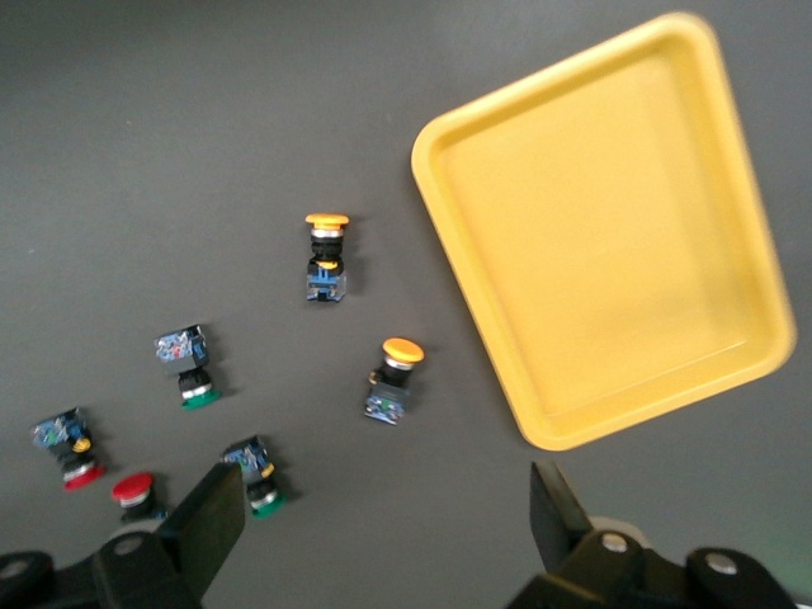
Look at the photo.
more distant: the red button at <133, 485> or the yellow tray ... red button
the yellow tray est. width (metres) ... 0.269
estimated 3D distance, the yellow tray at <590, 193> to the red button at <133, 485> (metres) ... 0.551
